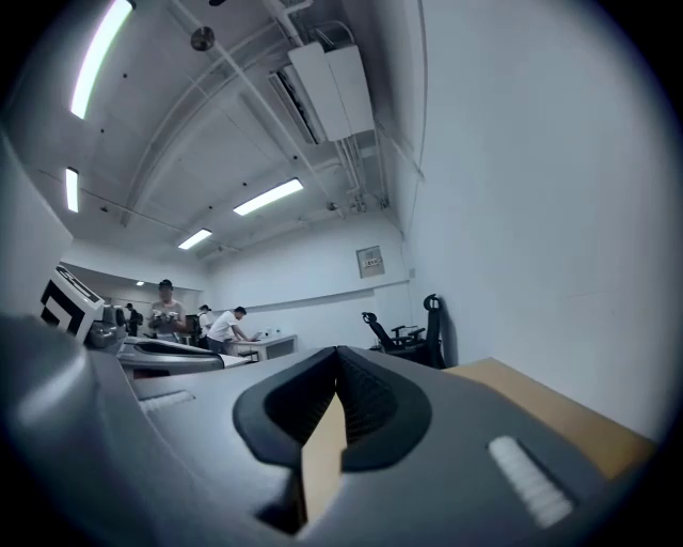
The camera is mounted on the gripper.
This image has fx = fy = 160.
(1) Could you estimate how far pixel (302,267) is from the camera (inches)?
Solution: about 121.9 in
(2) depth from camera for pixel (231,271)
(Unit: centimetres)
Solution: about 370.3 cm
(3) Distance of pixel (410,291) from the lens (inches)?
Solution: about 96.8 in
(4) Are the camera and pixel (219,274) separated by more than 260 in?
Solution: nope
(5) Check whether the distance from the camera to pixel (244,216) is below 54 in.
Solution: nope
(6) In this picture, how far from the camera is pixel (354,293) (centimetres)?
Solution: about 277.3 cm
